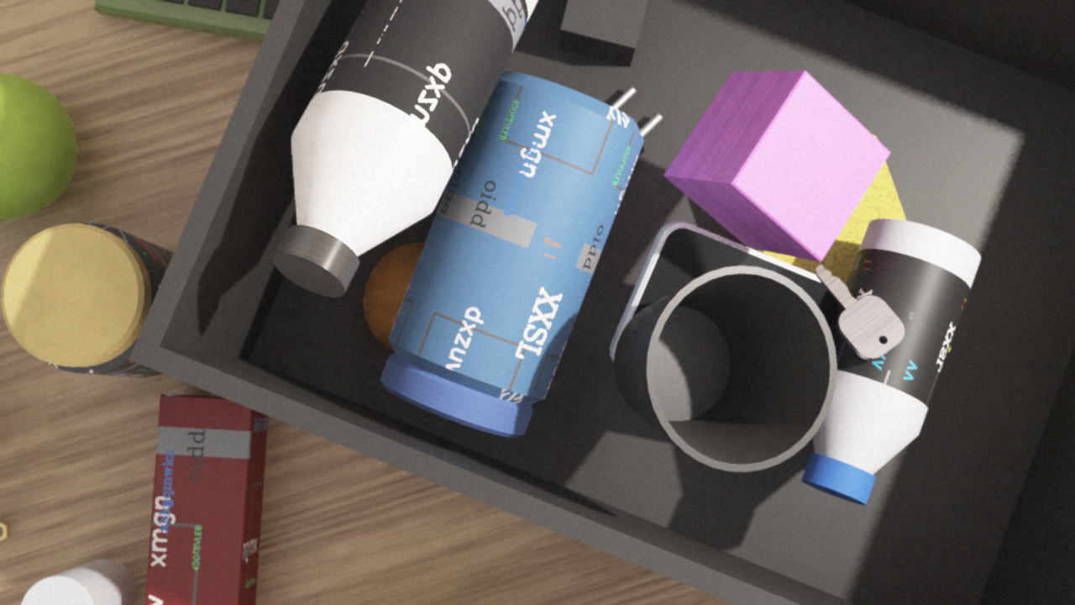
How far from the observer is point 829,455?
60.6 centimetres

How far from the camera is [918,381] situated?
1.964 feet

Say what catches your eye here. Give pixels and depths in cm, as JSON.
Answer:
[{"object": "bottle", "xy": [904, 374], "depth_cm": 59.6}, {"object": "cup", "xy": [731, 368], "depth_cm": 61.7}]

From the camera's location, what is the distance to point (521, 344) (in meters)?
0.57

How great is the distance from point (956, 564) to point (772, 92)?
270 millimetres

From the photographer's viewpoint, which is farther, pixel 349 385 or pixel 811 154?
pixel 349 385

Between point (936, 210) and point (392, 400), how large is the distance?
291mm

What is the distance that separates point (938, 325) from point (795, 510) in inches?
5.23

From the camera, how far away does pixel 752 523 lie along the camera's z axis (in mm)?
684

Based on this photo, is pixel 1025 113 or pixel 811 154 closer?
pixel 811 154

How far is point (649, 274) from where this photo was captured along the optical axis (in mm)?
610

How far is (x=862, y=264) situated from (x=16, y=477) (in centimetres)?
42.6

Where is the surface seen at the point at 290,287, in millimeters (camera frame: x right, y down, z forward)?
(-124, -7, 691)

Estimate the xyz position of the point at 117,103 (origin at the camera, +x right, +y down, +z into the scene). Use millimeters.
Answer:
(-214, -101, 701)

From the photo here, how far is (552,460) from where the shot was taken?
0.69 meters

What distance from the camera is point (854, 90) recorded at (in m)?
0.70

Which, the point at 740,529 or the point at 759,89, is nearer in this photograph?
the point at 759,89

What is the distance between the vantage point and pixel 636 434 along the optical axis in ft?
2.25
